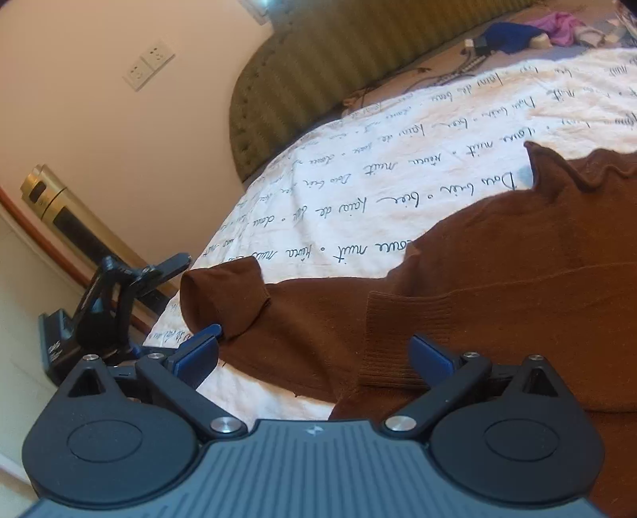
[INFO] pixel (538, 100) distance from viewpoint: 24.4cm.
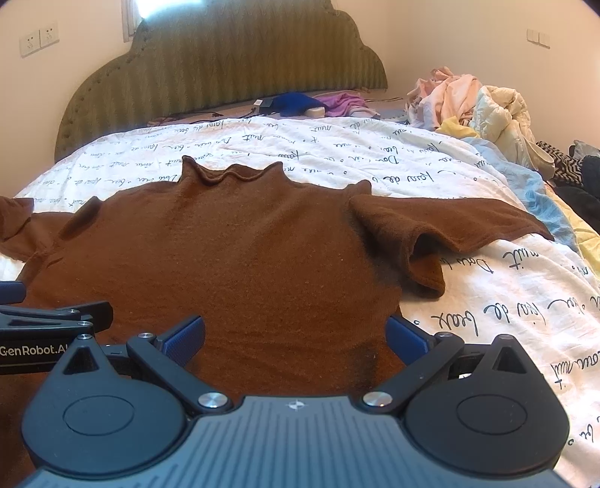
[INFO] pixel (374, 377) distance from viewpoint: 15.6cm.
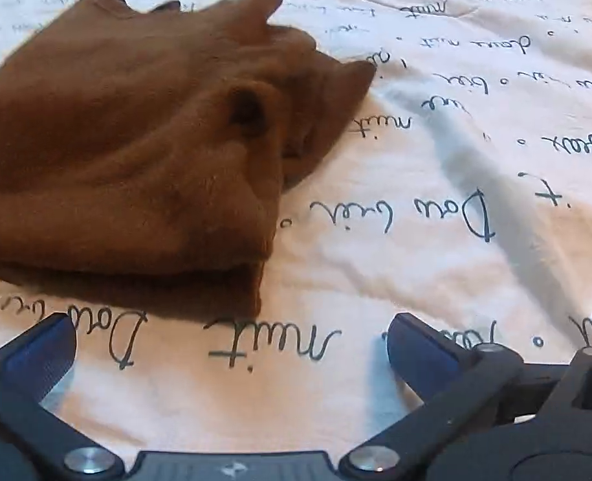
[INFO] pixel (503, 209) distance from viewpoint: 18.6cm.
